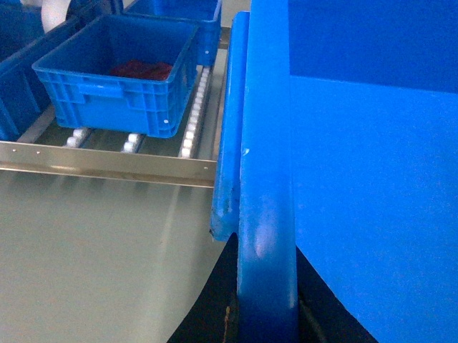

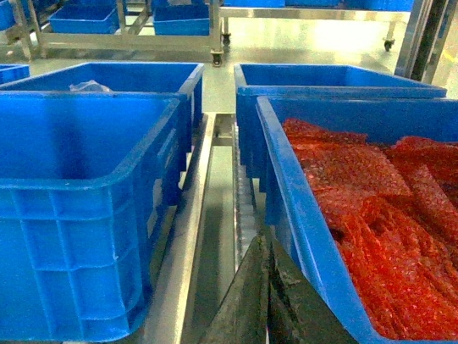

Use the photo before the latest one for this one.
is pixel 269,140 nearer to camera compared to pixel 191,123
Yes.
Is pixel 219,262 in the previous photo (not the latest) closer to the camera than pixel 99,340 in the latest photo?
Yes.
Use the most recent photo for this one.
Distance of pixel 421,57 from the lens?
Roughly 792 millimeters.
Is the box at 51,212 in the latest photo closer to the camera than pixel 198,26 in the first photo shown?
Yes.
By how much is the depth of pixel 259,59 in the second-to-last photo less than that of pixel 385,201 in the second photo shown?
284 millimeters.
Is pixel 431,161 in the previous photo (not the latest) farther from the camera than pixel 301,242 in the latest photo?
Yes.
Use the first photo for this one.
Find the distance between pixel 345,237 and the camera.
Roughly 240 millimeters.
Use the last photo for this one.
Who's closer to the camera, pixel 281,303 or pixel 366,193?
Pixel 281,303.
